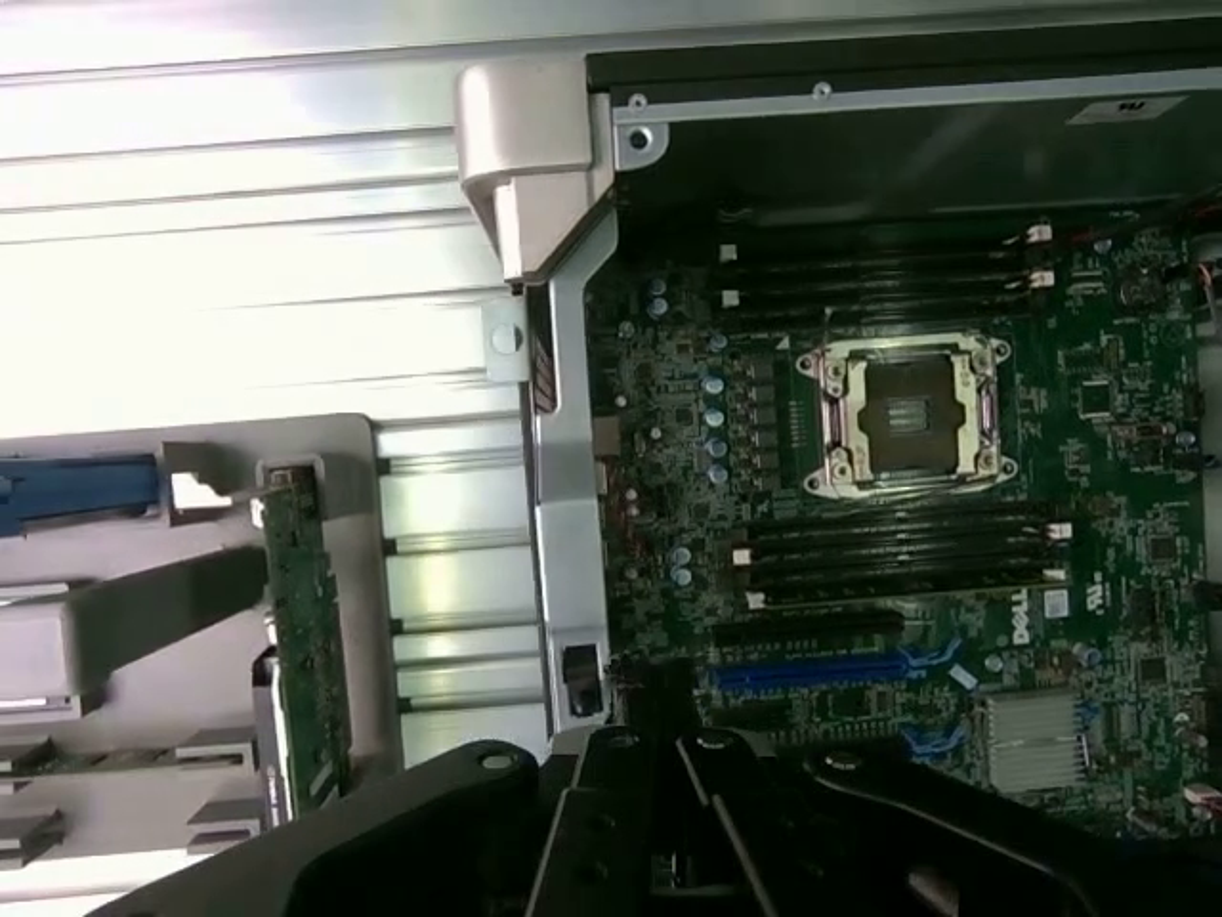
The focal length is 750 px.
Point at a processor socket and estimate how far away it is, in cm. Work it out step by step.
Position in the image: (909, 402)
Edges: (821, 420), (997, 409)
Span in the image = √((997 - 821)² + (420 - 409)²) = 176 px
Real span ≈ 8.3 cm
Depth = focal length × real span / span in the image = 750 × 8.3 / 176 = 35.4 cm
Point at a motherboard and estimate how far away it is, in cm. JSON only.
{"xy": [902, 497], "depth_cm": 35.0}
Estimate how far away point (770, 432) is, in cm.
34.4
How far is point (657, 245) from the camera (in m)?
0.34
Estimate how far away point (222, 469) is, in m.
0.36
